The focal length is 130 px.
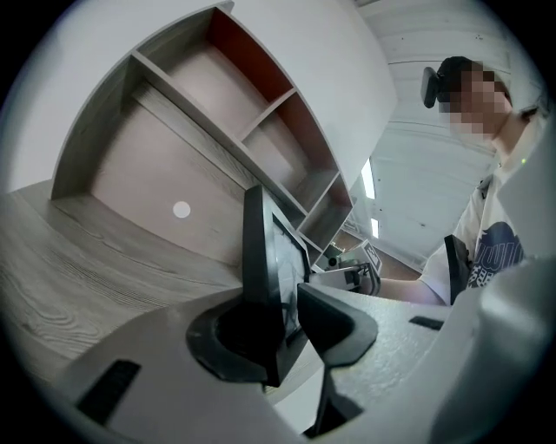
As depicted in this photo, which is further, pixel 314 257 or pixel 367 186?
pixel 367 186

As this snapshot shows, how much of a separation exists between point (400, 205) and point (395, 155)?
1.316 m

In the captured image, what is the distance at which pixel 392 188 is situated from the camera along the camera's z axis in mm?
2224

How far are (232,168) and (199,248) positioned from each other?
0.272 meters

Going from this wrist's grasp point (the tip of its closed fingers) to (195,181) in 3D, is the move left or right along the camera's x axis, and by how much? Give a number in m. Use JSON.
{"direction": "left", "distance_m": 0.232}

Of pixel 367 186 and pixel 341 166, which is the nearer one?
pixel 341 166

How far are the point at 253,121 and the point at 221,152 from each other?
13.0cm

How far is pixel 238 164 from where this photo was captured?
0.350 metres

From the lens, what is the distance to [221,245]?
16.75 inches

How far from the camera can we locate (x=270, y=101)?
12.36 inches

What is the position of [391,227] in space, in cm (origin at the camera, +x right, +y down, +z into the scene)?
(328.4, 19.2, 318.1)

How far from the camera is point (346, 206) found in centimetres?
68.2

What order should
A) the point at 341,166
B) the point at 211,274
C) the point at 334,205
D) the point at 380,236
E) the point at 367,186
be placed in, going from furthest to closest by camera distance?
the point at 380,236
the point at 367,186
the point at 334,205
the point at 341,166
the point at 211,274

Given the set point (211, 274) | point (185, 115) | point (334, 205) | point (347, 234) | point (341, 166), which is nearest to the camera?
point (185, 115)

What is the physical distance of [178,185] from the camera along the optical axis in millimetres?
285

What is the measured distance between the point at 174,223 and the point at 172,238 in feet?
0.165

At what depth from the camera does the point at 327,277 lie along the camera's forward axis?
0.531 ft

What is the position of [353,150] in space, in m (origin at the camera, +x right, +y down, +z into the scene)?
(0.412, -0.399, 0.630)

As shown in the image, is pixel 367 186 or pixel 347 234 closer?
pixel 367 186

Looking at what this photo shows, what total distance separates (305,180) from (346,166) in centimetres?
31.8

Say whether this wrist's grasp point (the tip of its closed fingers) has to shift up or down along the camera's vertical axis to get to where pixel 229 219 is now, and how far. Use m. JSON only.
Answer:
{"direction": "up", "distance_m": 0.058}

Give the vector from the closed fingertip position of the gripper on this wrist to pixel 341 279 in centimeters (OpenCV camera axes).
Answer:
(7.9, 2.9, 5.6)

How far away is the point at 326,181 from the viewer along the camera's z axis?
1.680 ft

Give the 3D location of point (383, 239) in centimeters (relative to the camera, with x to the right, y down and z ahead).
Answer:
(371.7, 67.0, 396.6)

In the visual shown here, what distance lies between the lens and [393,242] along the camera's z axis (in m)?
3.686

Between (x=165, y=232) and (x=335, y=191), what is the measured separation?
70.1cm

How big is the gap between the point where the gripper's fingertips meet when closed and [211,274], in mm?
344
